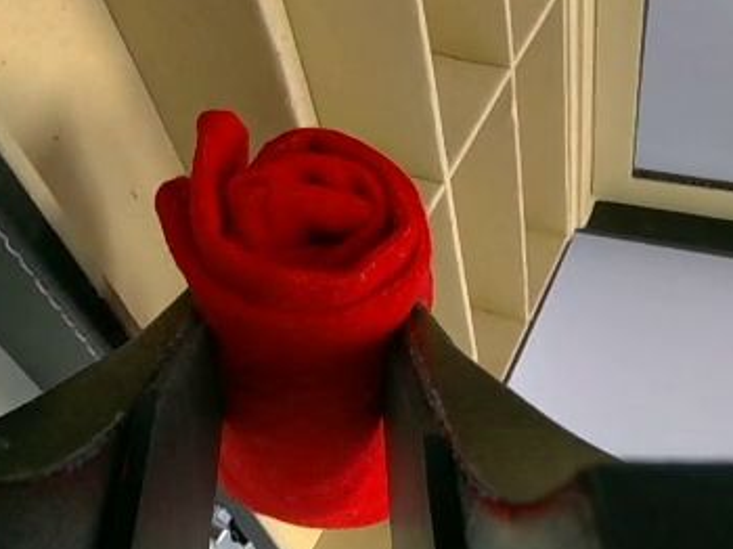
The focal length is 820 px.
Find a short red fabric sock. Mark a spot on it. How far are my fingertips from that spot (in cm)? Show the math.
Where the fingertips would meet: pixel (307, 298), depth ~ 14.9 cm
Short red fabric sock: pixel (298, 246), depth ~ 12.0 cm
Ahead = object depth - fingertip depth = 12.0 - 14.9 = -2.9 cm
Right of the fingertips ~ 0.0 cm
Down from the fingertips ~ -1.1 cm
Total distance = sqrt(ahead**2 + right**2 + down**2) = sqrt((-2.9)**2 + 0.0**2 + (-1.1)**2) = 3.1 cm
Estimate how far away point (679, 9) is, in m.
0.41
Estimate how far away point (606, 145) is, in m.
0.42
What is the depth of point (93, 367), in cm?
9.8
